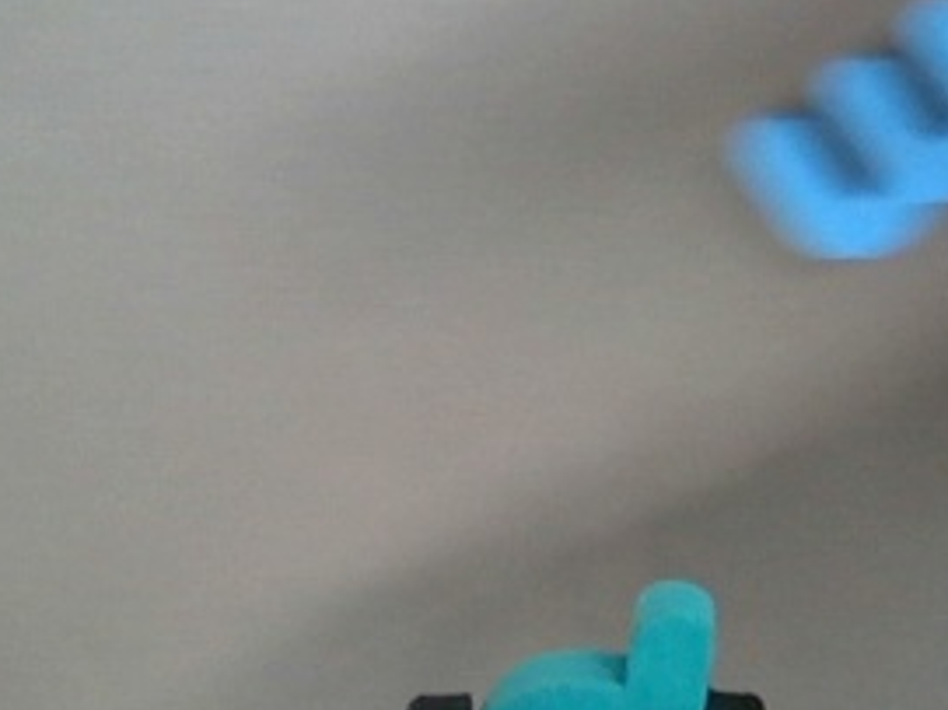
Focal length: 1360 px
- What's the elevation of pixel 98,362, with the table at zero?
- 0.0 inches
